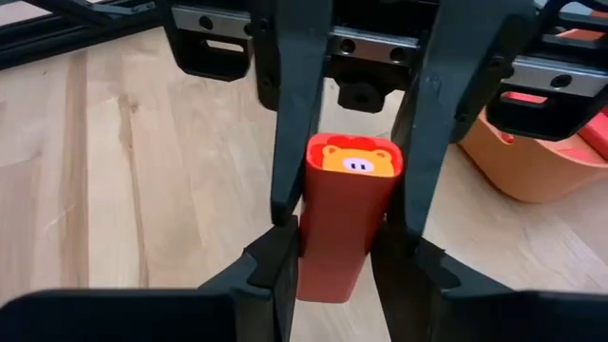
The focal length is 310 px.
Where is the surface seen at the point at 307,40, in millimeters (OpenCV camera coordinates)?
(0, -41, 95)

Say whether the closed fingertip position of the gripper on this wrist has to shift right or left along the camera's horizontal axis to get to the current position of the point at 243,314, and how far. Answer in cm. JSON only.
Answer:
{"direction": "left", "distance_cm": 1.8}

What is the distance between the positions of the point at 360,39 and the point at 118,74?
39.1cm

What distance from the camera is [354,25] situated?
110mm

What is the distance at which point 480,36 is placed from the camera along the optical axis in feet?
0.30

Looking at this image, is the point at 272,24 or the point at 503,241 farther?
the point at 503,241

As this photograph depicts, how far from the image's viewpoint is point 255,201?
0.905 ft

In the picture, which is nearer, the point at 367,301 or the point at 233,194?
the point at 367,301

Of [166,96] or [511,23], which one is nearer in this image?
[511,23]

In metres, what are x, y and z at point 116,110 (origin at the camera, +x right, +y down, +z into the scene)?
(-0.220, -0.071, 0.353)

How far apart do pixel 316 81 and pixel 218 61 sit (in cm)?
7.7

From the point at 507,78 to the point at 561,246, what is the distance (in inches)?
7.69

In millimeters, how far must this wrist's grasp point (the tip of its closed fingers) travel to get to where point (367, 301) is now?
144

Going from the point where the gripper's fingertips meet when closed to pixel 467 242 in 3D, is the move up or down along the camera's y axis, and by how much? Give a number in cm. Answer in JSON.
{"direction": "down", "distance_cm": 3.8}

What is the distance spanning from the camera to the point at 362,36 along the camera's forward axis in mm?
107

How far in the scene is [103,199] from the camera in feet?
0.95

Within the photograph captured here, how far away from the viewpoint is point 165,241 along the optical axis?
26.1cm

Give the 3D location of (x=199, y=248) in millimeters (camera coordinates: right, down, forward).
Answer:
(-89, 64, 256)

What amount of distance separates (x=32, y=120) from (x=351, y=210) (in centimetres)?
43.3

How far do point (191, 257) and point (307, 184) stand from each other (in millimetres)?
207

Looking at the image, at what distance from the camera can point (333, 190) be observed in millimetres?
79

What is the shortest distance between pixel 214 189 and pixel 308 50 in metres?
0.22

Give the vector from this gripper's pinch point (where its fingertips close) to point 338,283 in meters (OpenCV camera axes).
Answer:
(0.001, 0.022, 0.002)

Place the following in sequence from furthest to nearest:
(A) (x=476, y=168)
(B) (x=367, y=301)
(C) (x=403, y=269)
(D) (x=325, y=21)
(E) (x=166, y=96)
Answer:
(E) (x=166, y=96) → (A) (x=476, y=168) → (B) (x=367, y=301) → (D) (x=325, y=21) → (C) (x=403, y=269)

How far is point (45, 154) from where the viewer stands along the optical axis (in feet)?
1.06

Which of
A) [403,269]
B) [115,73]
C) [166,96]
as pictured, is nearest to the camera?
[403,269]

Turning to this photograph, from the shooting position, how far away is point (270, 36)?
0.10 m
